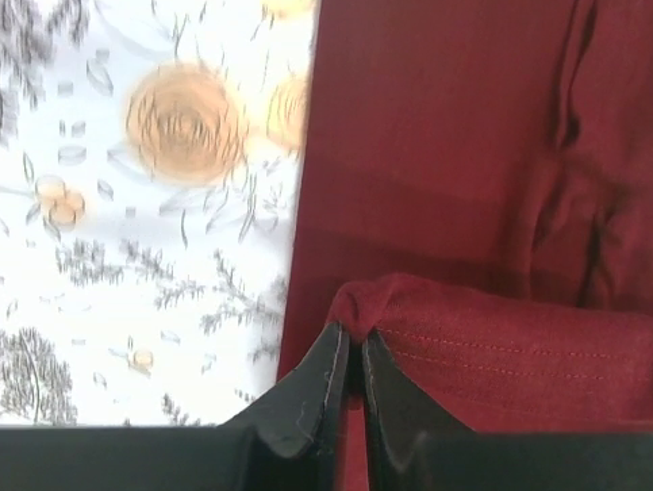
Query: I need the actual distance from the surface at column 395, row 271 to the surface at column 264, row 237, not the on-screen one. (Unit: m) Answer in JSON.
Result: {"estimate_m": 0.053}
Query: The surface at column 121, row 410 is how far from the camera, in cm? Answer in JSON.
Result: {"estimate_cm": 21.8}
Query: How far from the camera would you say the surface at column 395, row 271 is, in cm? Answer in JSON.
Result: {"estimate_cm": 20.9}
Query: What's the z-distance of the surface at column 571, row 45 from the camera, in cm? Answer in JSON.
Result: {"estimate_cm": 18.8}
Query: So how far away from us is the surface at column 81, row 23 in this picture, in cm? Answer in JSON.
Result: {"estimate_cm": 17.2}
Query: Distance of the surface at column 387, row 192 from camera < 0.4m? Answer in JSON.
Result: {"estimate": true}
